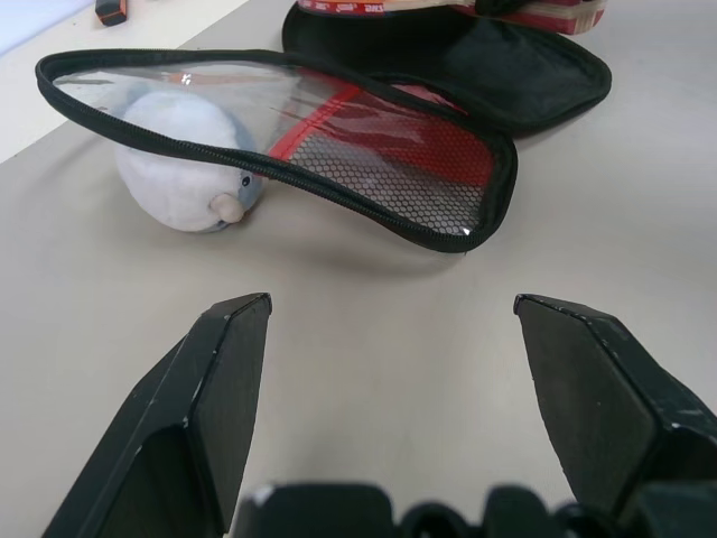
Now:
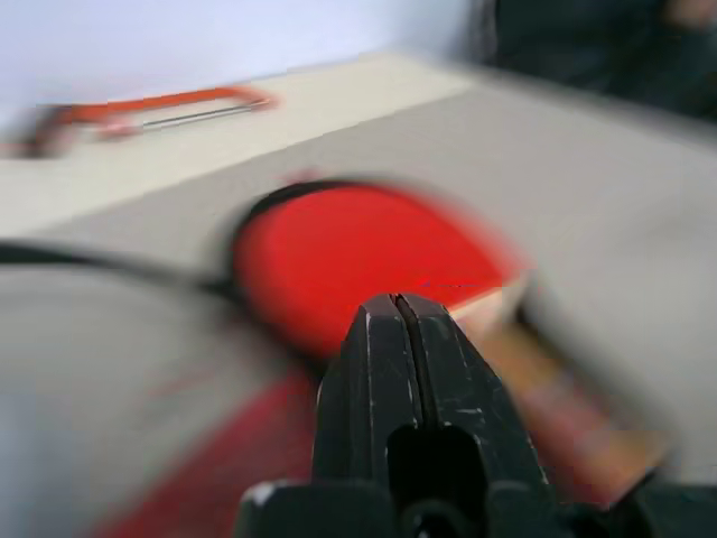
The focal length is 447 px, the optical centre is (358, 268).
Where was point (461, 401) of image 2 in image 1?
on the gripper
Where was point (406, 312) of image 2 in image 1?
on the gripper
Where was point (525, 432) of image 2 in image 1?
on the gripper
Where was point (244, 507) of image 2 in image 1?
on the gripper
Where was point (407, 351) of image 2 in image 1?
on the gripper
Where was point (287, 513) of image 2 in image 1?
on the gripper
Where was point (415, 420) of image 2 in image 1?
on the gripper
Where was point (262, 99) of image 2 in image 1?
out of view
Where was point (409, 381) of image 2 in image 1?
on the gripper
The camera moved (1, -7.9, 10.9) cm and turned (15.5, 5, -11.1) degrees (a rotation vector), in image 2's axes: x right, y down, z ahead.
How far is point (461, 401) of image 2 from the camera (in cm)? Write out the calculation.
Same point in image 1: it moves with the camera, so can't triangulate
Depth by eye ≈ 6.3 cm
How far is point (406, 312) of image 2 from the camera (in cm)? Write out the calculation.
Same point in image 1: it moves with the camera, so can't triangulate
Depth by eye ≈ 8.2 cm
